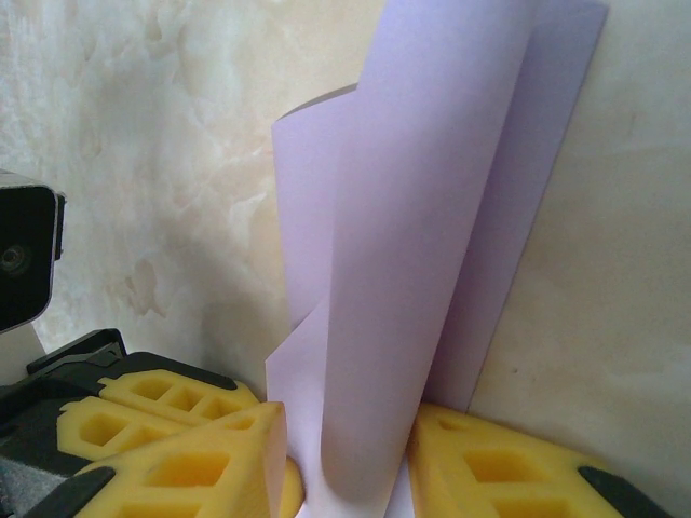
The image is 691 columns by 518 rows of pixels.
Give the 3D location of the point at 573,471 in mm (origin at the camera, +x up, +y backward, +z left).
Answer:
(-31, -63, -34)

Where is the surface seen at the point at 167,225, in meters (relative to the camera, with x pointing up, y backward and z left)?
(0.016, -0.170, 0.071)

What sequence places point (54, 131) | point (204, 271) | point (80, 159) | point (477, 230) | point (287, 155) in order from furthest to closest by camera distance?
point (54, 131), point (80, 159), point (204, 271), point (287, 155), point (477, 230)

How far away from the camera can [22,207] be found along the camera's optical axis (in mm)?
116

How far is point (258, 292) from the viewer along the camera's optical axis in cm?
13.1

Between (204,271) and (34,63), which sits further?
(34,63)

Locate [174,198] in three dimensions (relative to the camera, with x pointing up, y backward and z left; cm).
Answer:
(2.5, -16.2, 6.5)

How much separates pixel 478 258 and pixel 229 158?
0.09m

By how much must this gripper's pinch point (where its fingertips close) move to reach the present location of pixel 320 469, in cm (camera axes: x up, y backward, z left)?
(-1.2, -0.3, 0.6)

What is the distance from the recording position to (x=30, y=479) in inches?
3.69

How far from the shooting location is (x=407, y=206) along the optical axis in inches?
2.47

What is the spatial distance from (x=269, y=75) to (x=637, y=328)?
10.1 centimetres

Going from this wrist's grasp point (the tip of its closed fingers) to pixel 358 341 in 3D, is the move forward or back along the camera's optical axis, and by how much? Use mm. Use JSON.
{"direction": "back", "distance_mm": 19}

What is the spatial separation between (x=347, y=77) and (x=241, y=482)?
0.08 metres

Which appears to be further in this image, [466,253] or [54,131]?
[54,131]

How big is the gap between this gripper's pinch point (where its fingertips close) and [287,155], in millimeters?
66

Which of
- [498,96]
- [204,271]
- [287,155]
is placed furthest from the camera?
[204,271]

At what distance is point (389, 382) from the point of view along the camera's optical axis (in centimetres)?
7.5

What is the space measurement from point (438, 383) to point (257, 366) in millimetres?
69

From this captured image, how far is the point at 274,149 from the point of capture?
113mm

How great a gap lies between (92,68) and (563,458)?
9.58 inches

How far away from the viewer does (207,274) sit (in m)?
0.15

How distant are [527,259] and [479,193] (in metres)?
0.02

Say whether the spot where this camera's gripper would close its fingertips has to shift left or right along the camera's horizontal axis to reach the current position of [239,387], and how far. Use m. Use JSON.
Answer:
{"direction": "left", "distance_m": 0.035}

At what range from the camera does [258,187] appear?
123 millimetres

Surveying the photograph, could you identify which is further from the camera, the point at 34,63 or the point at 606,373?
the point at 34,63

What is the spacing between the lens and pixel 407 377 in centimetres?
7.5
